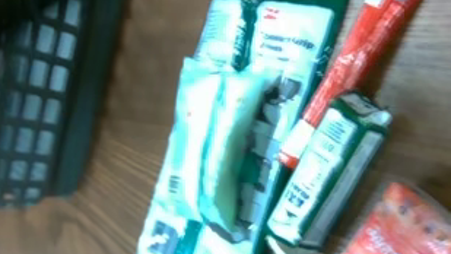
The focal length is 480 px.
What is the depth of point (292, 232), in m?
0.29
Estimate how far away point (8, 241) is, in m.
0.73
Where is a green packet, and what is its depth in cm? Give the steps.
Position in the image: (349, 135)
Edge pixels: (298, 166), (349, 195)
Size in pixels = √((349 − 298)² + (195 − 166)²) = 59 px
Physical size ≈ 3.6 cm
Distance from the camera = focal length × physical size ÷ size in pixels = 480 × 3.6 ÷ 59 = 29.3 cm
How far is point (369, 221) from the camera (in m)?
0.26
